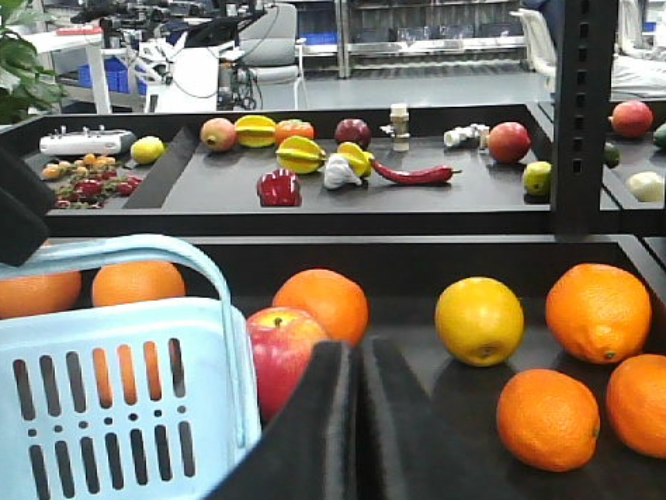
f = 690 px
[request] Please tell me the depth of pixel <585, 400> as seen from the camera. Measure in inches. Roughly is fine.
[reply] About 20 in
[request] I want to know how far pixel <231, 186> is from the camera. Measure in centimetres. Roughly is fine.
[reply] About 128 cm
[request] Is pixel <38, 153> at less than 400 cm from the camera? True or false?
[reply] True
